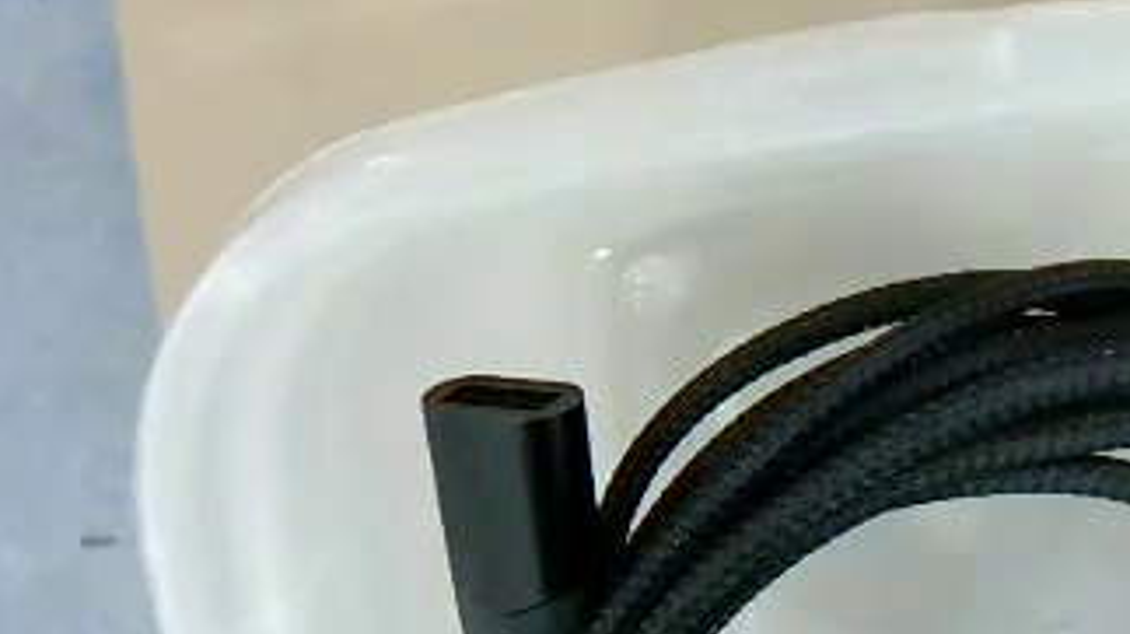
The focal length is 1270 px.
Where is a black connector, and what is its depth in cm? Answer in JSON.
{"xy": [509, 439], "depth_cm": 12.5}
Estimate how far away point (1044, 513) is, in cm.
21.7
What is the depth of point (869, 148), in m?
0.205
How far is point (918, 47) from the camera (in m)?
0.202
